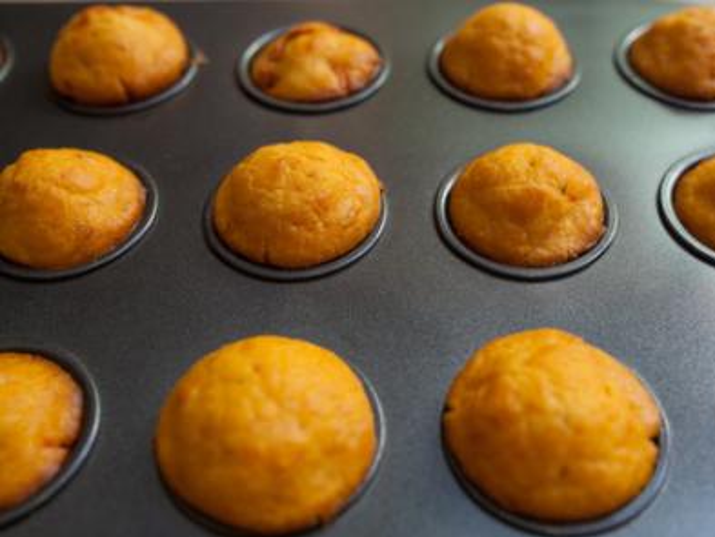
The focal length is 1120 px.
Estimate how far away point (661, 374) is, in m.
0.260
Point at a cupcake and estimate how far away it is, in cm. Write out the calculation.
Position in the image: (268, 435)
Endpoints: (155, 446), (373, 426)
Apparent size = sqrt((373 - 155)^2 + (446 - 426)^2) = 219 px
Actual size: about 4.7 cm
Depth = focal length * actual size / apparent size = 1120 * 4.7 / 219 = 24.0 cm
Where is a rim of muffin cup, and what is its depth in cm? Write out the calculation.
Position in the image: (577, 525)
Endpoints: (477, 503), (666, 476)
Apparent size = sqrt((666 - 477)^2 + (503 - 476)^2) = 191 px
Actual size: about 4.1 cm
Depth = focal length * actual size / apparent size = 1120 * 4.1 / 191 = 24.0 cm
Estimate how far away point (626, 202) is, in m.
0.298
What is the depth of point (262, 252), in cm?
28.0
